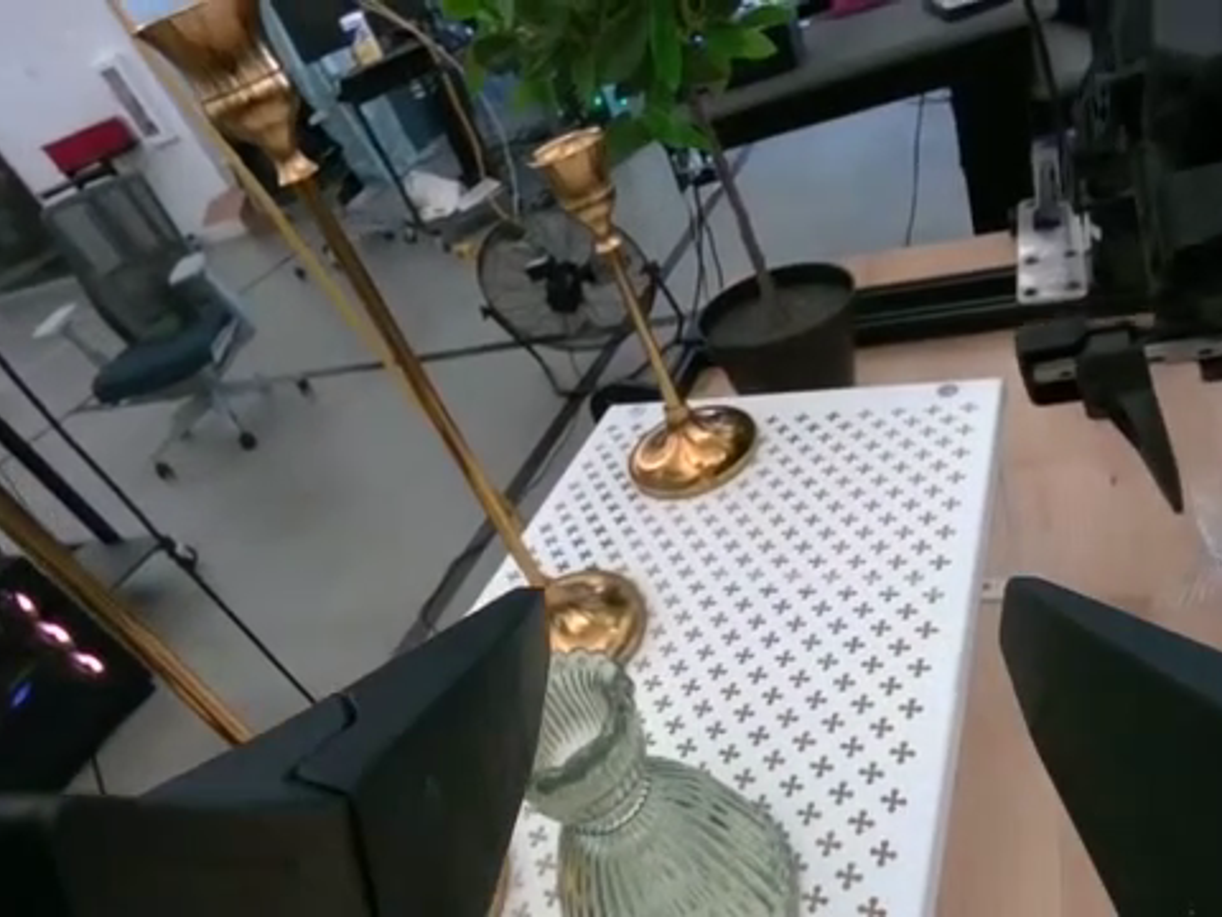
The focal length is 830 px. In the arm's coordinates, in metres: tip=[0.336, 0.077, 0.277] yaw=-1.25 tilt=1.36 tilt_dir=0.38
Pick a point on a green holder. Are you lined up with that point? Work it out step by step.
Green holder: pixel (635, 821)
Where the gripper would land if it went straight down: below the picture
Gap right in the picture ≈ -0.056 m
Gap up in the picture ≈ 0.042 m
Picture right, in the arm's axes = (cos(yaw), sin(yaw)) = (cos(-1.25), sin(-1.25)) = (0.315, -0.949)
Picture up, in the arm's axes = (-sin(yaw), cos(yaw)) = (0.949, 0.315)
Move = gap right × picture right + gap up × picture up = -0.056 × (0.315, -0.949) + 0.042 × (0.949, 0.315) = (0.022, 0.066) m
New position = tip + move = (0.336, 0.077) + (0.022, 0.066) = (0.358, 0.143) m
Distance to move = √(0.022² + 0.066²) = 0.070 m
Lined up (within 0.02 m)? 0.070 ≥ 0.02, so no
